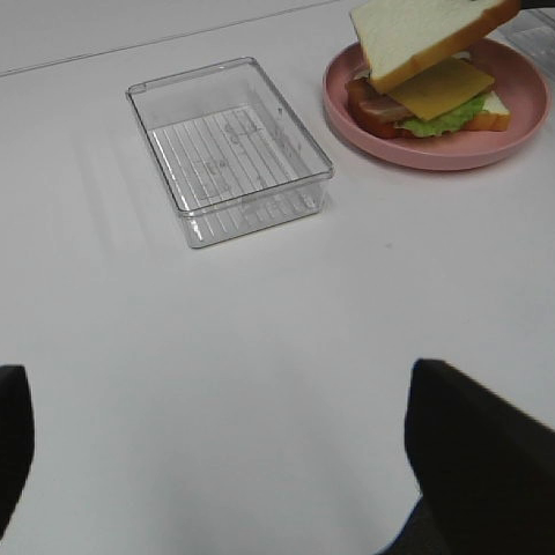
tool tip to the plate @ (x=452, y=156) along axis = 38.8 centimetres.
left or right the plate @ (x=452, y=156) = Right.
